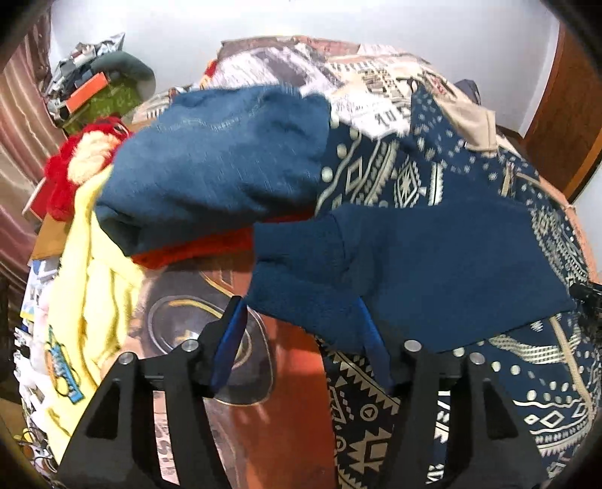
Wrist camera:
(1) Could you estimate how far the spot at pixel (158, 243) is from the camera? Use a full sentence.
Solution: The spot at pixel (158, 243) appears at a camera distance of 186 mm.
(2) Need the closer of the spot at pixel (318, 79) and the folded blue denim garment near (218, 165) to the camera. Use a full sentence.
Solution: Looking at the spot at pixel (318, 79) and the folded blue denim garment near (218, 165), what sits nearer the lens is the folded blue denim garment near (218, 165).
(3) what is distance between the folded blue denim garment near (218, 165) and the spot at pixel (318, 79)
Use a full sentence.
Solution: The direct distance between the folded blue denim garment near (218, 165) and the spot at pixel (318, 79) works out to 435 mm.
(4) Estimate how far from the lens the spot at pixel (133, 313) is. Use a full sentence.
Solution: The camera depth at the spot at pixel (133, 313) is 188 mm.
